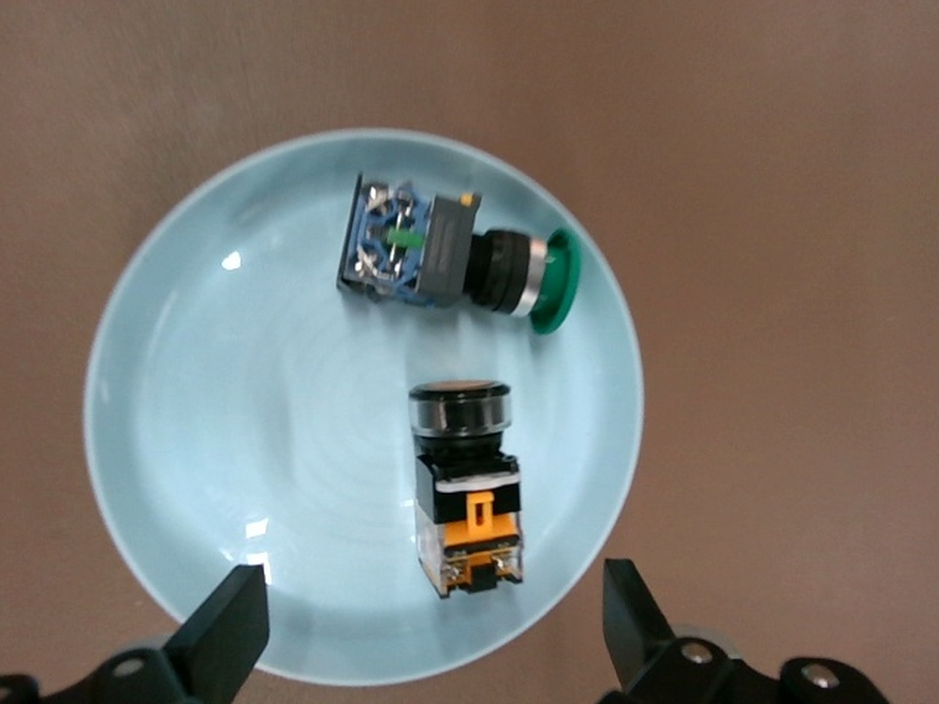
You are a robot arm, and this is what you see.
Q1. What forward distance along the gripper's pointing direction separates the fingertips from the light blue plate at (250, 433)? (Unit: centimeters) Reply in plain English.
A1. The approach depth from the fingertips to the light blue plate at (250, 433) is about 2.8 cm.

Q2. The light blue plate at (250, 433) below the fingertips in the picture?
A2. No.

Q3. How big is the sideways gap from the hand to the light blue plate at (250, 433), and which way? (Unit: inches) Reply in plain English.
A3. The lateral move that lines the hand up with the light blue plate at (250, 433) is 2.5 in to the left.

